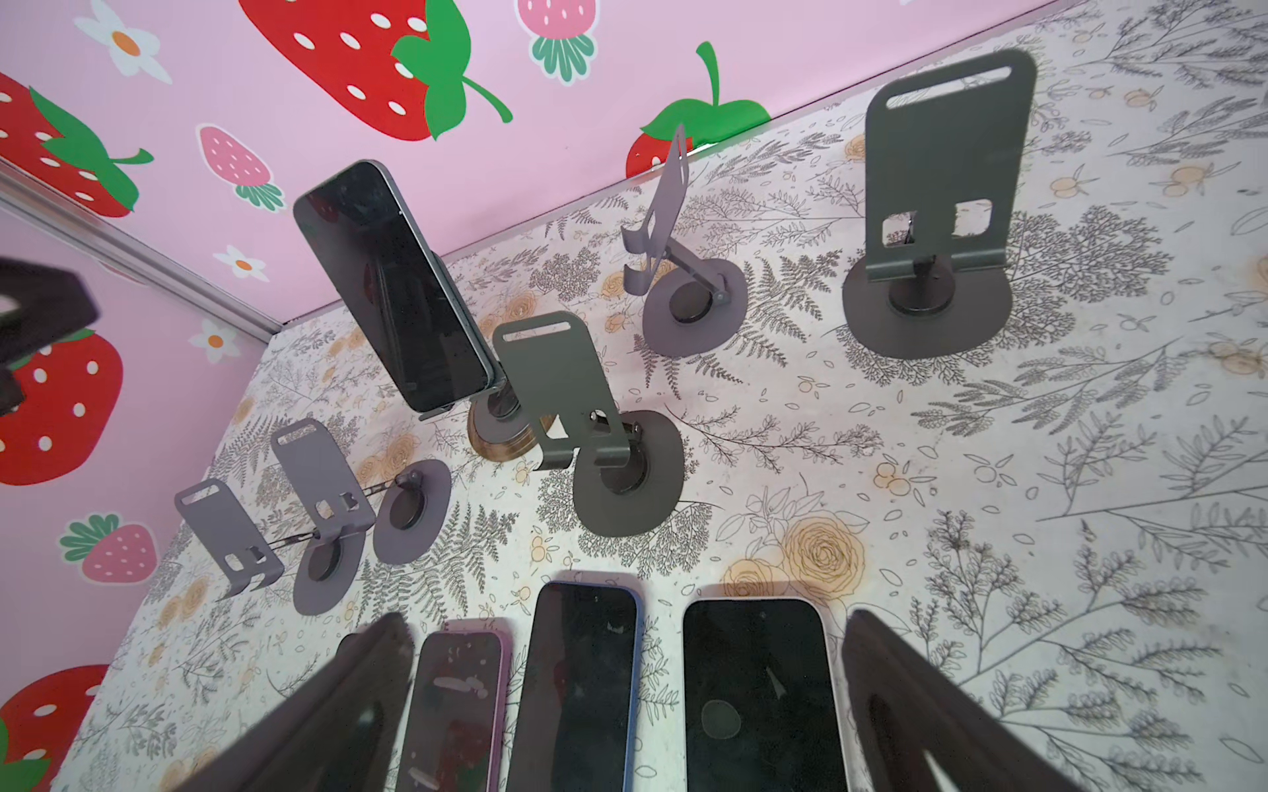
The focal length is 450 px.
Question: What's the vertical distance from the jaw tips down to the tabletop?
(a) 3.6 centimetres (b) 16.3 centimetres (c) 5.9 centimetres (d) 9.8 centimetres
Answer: (b)

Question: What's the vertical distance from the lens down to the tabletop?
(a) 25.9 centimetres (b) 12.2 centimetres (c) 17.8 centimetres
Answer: (a)

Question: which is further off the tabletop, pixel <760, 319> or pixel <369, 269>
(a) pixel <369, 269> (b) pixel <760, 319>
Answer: (a)

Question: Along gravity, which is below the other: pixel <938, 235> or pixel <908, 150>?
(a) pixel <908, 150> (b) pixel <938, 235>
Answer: (b)

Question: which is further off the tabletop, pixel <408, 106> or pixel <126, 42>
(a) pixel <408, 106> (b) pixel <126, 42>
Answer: (b)

